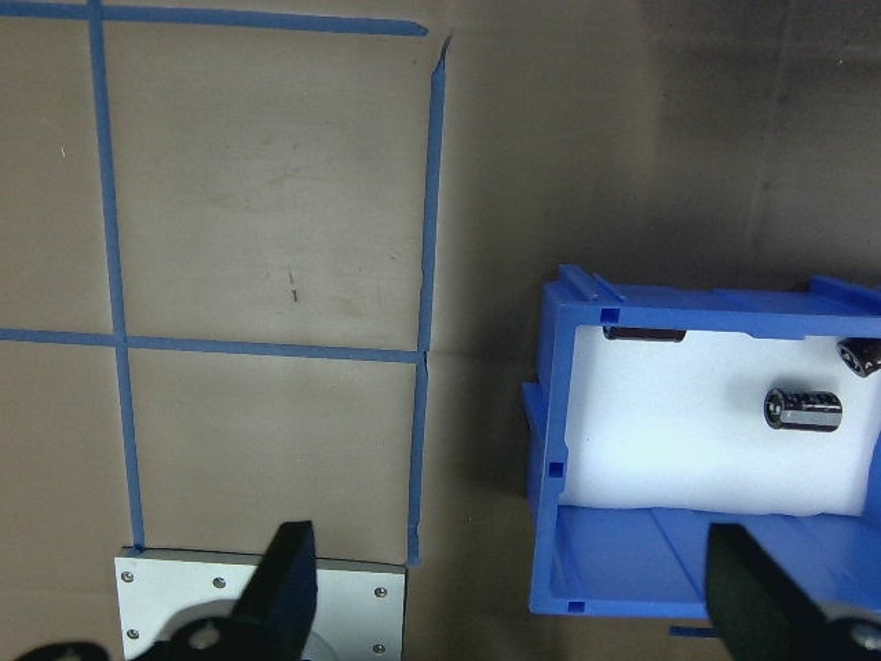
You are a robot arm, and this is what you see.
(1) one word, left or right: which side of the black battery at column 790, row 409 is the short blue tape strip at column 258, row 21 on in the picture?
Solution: Left.
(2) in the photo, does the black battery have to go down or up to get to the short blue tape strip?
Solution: Up.
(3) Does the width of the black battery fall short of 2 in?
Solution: Yes.
